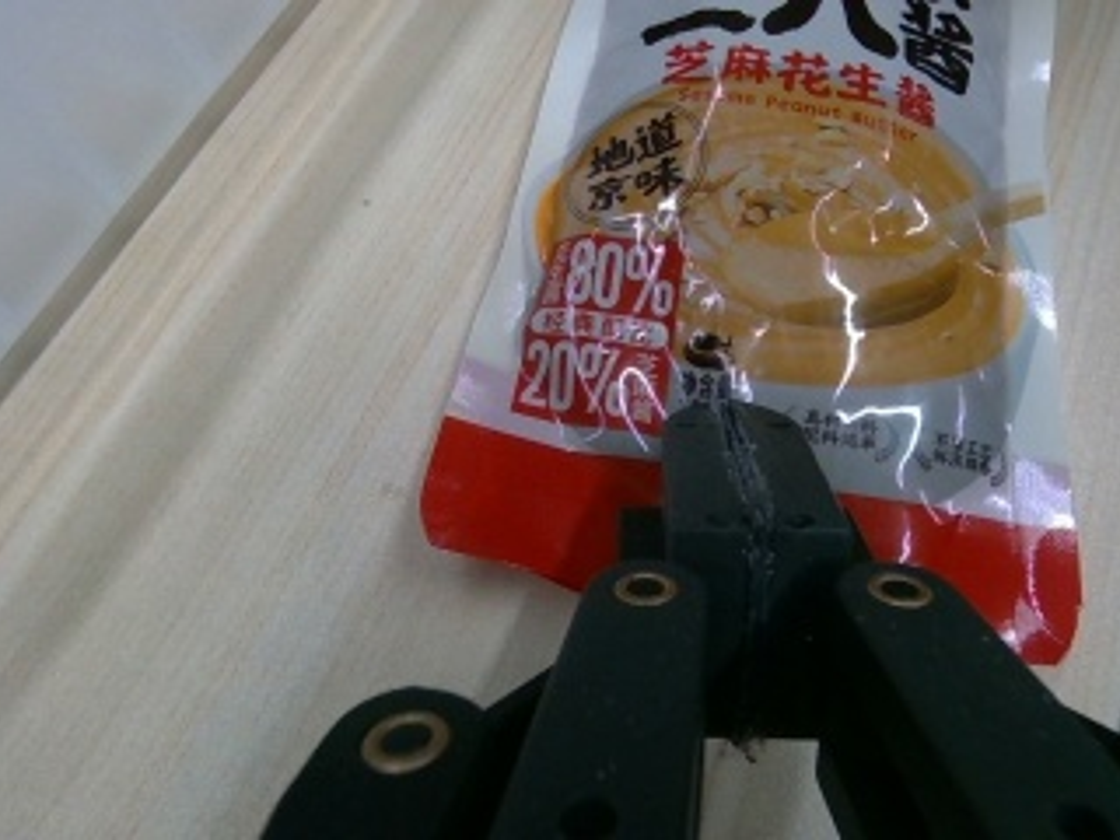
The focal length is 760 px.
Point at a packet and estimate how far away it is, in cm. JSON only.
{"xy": [775, 253], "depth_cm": 11.4}
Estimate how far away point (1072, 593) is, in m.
0.106
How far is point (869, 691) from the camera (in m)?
0.063
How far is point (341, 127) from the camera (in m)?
0.137
